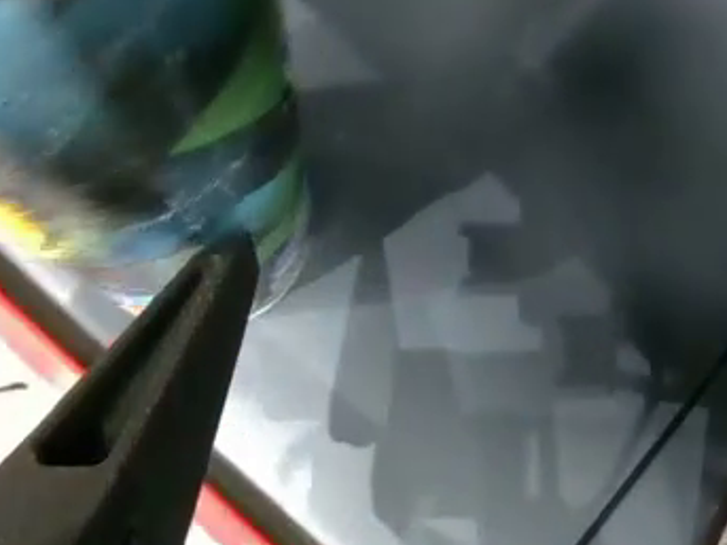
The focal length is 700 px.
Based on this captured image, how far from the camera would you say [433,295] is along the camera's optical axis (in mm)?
226

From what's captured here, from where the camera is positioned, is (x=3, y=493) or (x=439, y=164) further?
(x=439, y=164)

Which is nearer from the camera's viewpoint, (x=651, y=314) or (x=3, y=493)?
(x=3, y=493)

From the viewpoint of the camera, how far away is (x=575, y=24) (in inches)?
9.43

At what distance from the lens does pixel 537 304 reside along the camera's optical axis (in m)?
0.224

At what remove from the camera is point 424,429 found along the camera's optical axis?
0.722ft

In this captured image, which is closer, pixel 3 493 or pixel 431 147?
pixel 3 493

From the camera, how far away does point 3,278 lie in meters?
0.225

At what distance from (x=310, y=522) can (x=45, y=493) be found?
0.149 meters

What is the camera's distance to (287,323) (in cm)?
22.5

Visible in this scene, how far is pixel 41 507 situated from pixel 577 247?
0.185 meters

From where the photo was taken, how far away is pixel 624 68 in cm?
23.7

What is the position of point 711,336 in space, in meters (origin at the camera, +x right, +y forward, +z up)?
(0.118, 0.221, -0.022)

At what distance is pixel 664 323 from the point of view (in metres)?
0.222

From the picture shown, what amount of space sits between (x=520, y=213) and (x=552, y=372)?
5.4cm

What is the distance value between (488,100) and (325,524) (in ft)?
0.485

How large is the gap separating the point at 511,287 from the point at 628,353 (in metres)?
0.045

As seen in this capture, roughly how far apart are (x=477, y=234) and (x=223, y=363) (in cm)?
13.3

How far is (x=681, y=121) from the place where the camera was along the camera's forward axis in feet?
0.765

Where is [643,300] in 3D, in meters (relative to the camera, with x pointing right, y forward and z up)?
(0.094, 0.223, -0.009)

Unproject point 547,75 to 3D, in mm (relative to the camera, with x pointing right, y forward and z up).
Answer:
(64, 236, 69)
